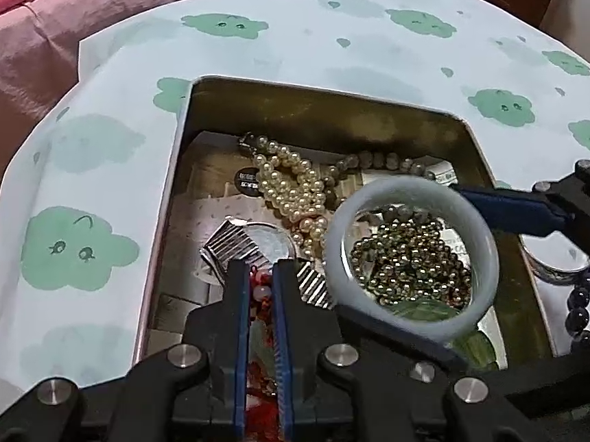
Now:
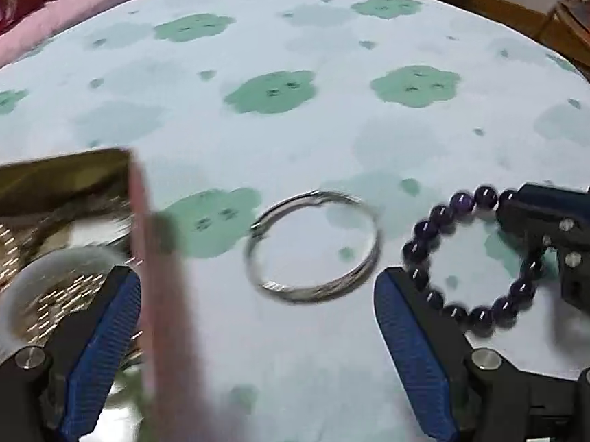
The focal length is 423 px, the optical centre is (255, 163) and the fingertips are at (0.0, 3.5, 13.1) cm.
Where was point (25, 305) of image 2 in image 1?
[352, 245]
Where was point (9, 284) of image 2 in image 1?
[325, 219]
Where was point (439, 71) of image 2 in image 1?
out of view
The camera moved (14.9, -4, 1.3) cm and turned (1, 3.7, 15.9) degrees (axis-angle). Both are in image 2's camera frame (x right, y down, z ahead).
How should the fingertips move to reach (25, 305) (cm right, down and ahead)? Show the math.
Match in image 1: (352, 245)
Lens distortion: too large to triangulate
Depth by eye: about 17.4 cm
Right of the camera: about -11.2 cm
Down from the camera: about 6.9 cm
From the fingertips = (right, down, depth) - fingertips = (-11.2, 6.9, 17.4) - (0.0, 3.5, 13.1) = (-11.2, 3.4, 4.3) cm
Would the fingertips close on that exact spot? no
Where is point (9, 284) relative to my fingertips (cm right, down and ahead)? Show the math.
Match in image 1: (325, 219)
Lens distortion: too large to triangulate
Depth by eye: about 17.1 cm
Right of the camera: about -11.8 cm
Down from the camera: about 5.8 cm
From the fingertips = (right, down, depth) - fingertips = (-11.8, 5.8, 17.1) - (0.0, 3.5, 13.1) = (-11.8, 2.3, 4.0) cm
Would the fingertips close on that exact spot? no
